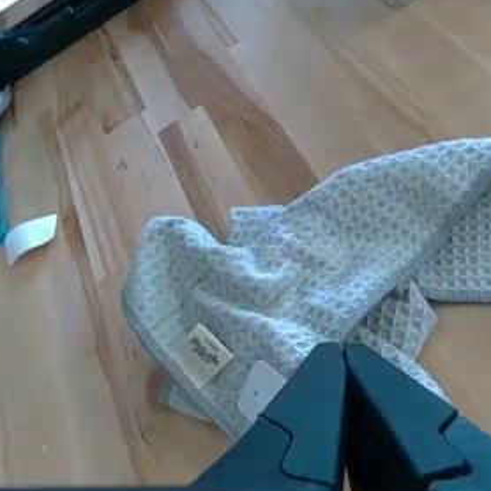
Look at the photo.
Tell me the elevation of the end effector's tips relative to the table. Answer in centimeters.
18.4

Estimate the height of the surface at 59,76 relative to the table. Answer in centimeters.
0.0

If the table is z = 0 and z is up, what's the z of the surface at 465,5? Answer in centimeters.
0.0

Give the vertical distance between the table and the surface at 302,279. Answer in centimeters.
3.8

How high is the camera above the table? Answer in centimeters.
28.3

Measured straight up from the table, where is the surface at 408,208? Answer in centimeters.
2.6

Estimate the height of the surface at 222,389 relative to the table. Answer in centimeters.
3.9

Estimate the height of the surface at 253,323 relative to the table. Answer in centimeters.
5.4

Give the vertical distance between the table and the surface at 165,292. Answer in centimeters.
6.8

